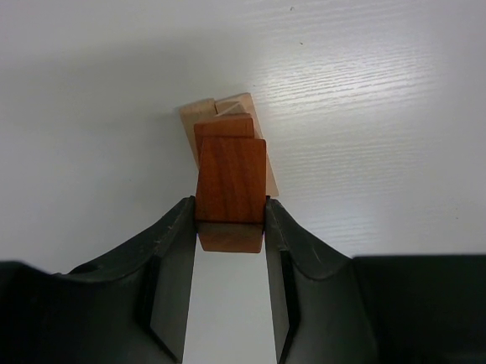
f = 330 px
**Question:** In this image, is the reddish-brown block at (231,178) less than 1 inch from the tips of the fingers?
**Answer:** Yes.

